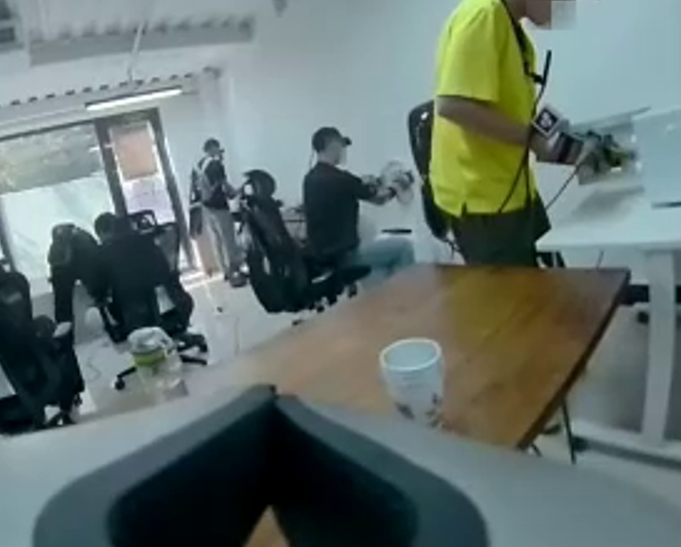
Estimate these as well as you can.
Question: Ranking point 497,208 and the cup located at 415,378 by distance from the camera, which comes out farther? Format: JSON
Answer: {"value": "point 497,208"}

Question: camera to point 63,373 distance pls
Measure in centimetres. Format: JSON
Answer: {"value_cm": 160}

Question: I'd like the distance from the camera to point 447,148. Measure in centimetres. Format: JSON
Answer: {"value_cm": 112}

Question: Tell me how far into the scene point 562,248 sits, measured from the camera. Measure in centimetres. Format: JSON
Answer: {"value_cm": 97}

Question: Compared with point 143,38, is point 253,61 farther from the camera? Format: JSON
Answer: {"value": true}

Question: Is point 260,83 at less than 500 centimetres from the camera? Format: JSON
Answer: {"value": true}

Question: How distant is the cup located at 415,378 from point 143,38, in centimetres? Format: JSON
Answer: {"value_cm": 406}

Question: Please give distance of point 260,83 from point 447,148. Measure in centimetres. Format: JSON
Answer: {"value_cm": 352}

